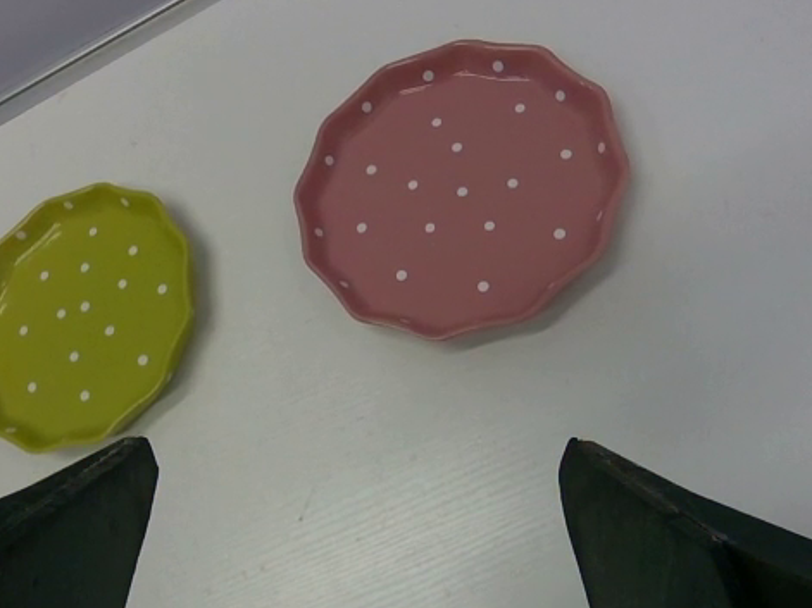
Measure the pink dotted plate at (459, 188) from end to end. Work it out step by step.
Real size ~ 19.2 cm
Edges: (303, 239), (619, 140)
Apparent size = sqrt((619 - 303)**2 + (239 - 140)**2) = 331 px
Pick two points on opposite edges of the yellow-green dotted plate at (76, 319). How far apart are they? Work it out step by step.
Real size ~ 19.1 cm
Edges: (18, 445), (138, 192)
Apparent size = sqrt((138 - 18)**2 + (445 - 192)**2) = 280 px
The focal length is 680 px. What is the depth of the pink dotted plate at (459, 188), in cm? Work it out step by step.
Depth = focal length * real size / apparent size = 680 * 19.2 / 331 = 39.4 cm
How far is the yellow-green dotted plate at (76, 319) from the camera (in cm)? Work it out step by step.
Depth = focal length * real size / apparent size = 680 * 19.1 / 280 = 46.4 cm
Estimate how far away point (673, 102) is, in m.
0.389
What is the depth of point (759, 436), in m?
0.328
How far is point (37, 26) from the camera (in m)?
0.546
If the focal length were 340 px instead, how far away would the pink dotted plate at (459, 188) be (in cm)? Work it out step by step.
Depth = focal length * real size / apparent size = 340 * 19.2 / 331 = 19.7 cm
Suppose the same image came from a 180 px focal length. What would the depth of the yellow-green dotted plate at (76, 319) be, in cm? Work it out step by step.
Depth = focal length * real size / apparent size = 180 * 19.1 / 280 = 12.3 cm
